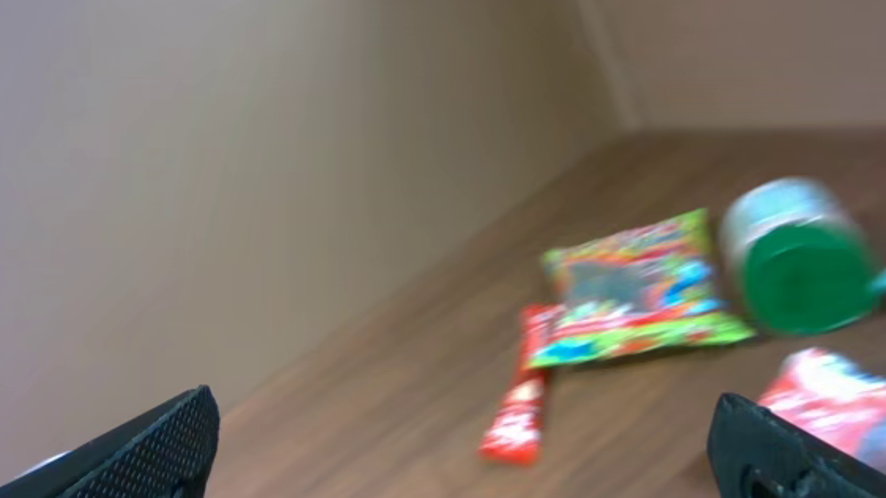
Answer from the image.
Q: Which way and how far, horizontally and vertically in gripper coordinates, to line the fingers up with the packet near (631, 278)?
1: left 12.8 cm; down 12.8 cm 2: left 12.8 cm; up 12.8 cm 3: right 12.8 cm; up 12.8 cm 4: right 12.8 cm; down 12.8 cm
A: 4
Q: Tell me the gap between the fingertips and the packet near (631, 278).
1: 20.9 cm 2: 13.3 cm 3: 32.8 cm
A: 3
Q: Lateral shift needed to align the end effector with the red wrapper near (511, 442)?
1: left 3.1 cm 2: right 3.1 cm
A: 2
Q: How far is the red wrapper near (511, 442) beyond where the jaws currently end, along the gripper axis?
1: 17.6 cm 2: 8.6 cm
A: 1
